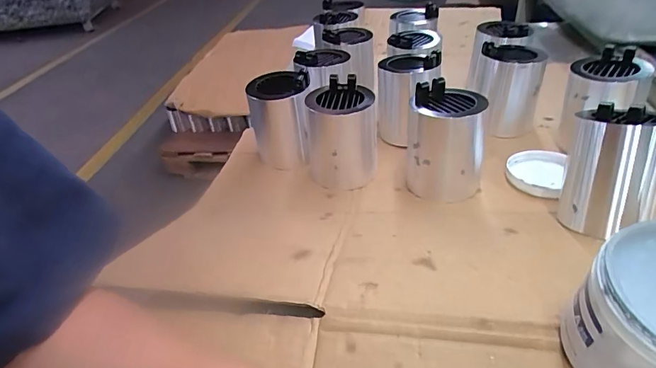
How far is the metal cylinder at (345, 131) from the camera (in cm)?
53.3
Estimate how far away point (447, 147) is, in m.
0.448
